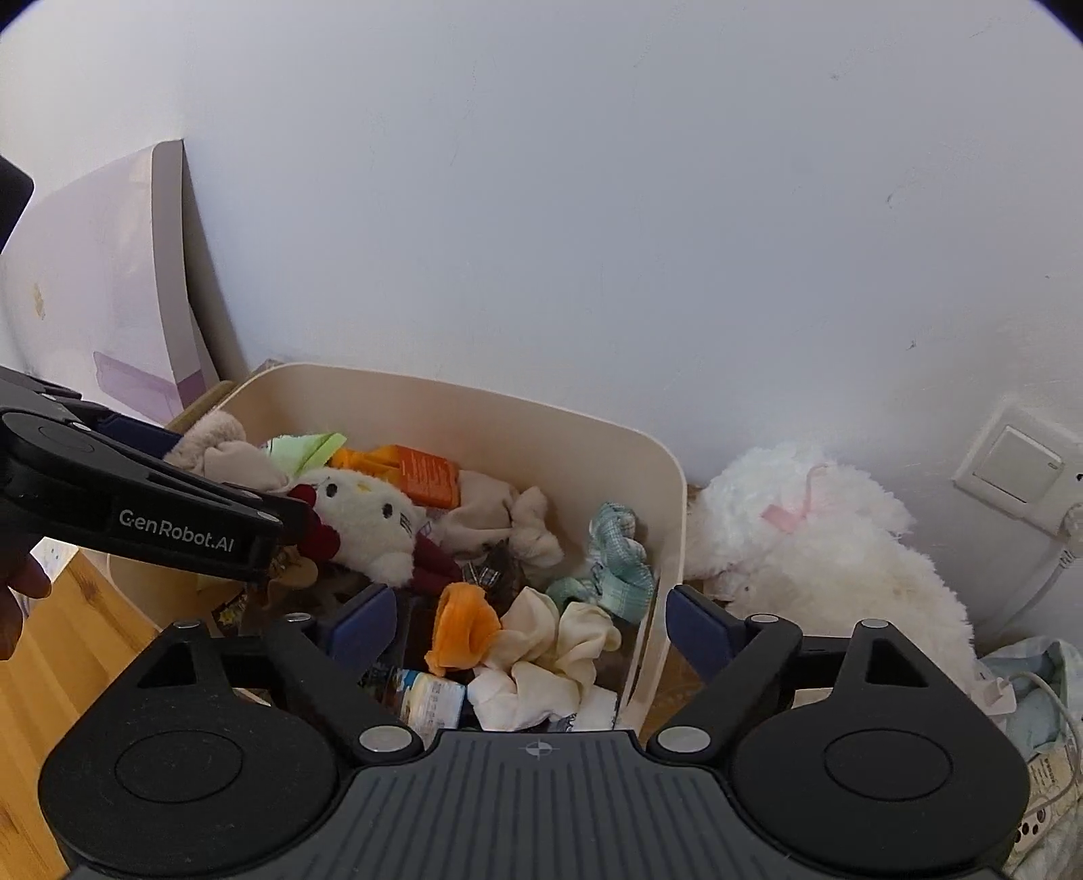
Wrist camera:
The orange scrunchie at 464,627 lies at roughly 200 mm from the camera.
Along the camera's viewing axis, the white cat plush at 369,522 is 207 mm out.
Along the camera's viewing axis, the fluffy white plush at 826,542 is 224 mm out.
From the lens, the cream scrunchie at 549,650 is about 209 mm away.
